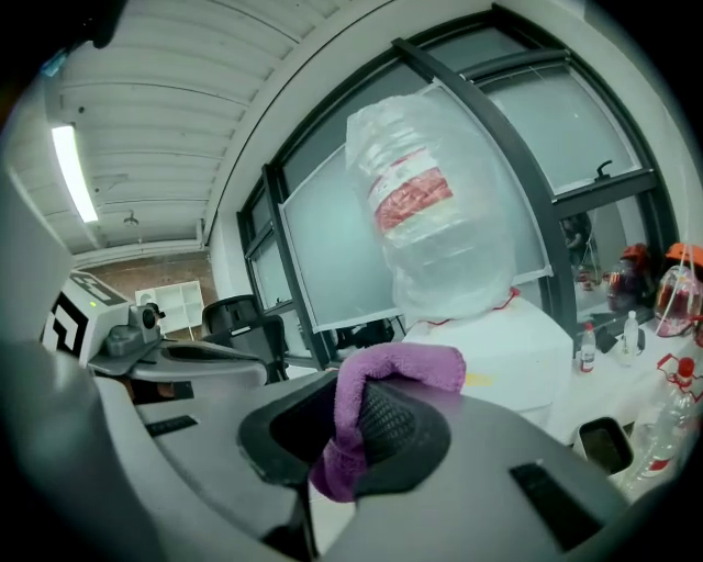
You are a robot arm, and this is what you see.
Please report the distance between the lens and the spot at (502, 273). Answer: Measured from the camera, the spot at (502, 273) is 0.197 m away.
Out of the spot at (261, 183) and the spot at (441, 153), which is closer in? Answer: Of the spot at (261, 183) and the spot at (441, 153), the camera is closer to the spot at (441, 153).
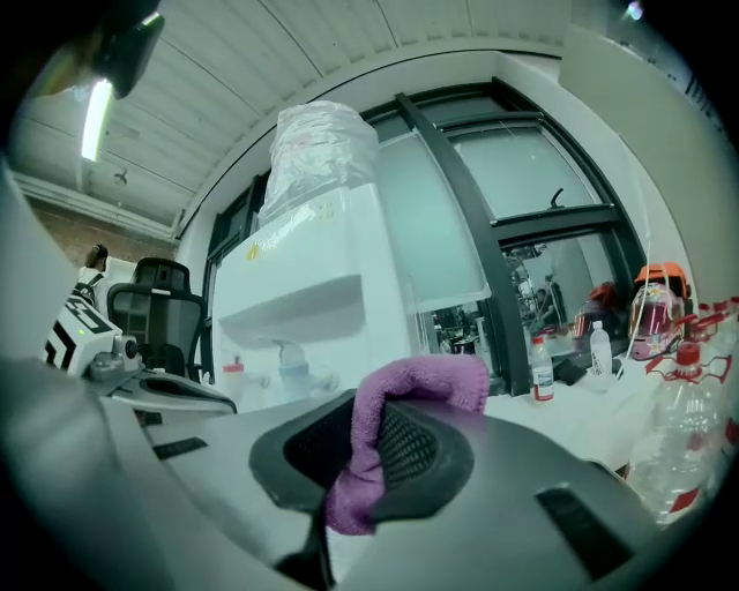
Please report the distance between the lens and the spot at (331, 309). Answer: Measured from the camera, the spot at (331, 309) is 0.174 m away.
Out of the spot at (278, 163) and the spot at (305, 374), which is closer in? Answer: Of the spot at (278, 163) and the spot at (305, 374), the camera is closer to the spot at (305, 374).
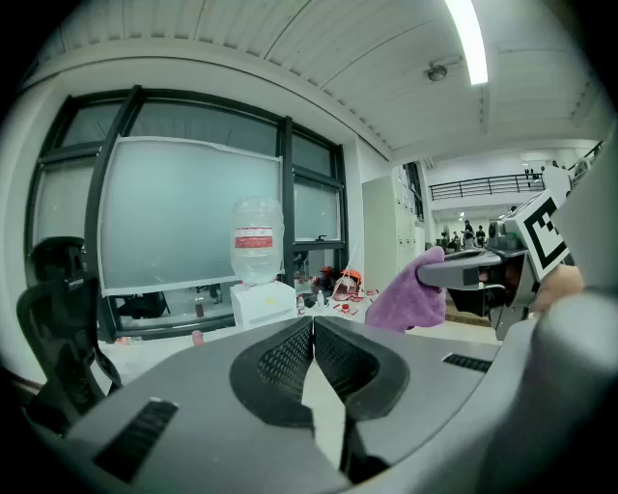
Please report the distance between the lens and the spot at (400, 206). Answer: Measured from the camera, the spot at (400, 206) is 1.538 m away.
Out of the spot at (276, 163) and the spot at (276, 258), which is closer in? Answer: Of the spot at (276, 163) and the spot at (276, 258), the camera is closer to the spot at (276, 258).
